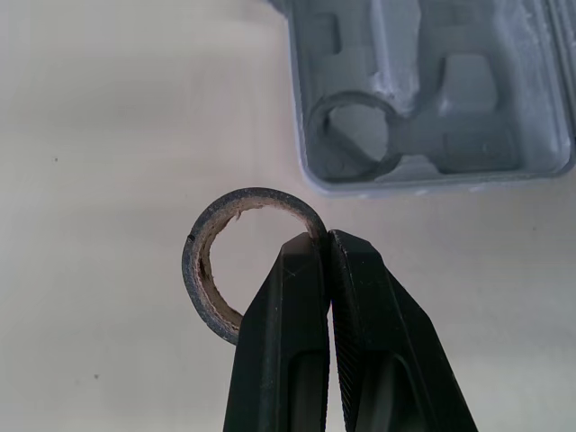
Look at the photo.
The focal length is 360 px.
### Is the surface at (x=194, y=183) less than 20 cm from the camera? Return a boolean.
True

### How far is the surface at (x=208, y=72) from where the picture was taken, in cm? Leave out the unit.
16.3

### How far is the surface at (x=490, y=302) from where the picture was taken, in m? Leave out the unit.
0.156

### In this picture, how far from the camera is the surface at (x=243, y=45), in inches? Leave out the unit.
6.6

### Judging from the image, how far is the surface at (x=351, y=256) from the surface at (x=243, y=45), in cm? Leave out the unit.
13.0

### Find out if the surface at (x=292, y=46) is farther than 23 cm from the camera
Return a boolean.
False

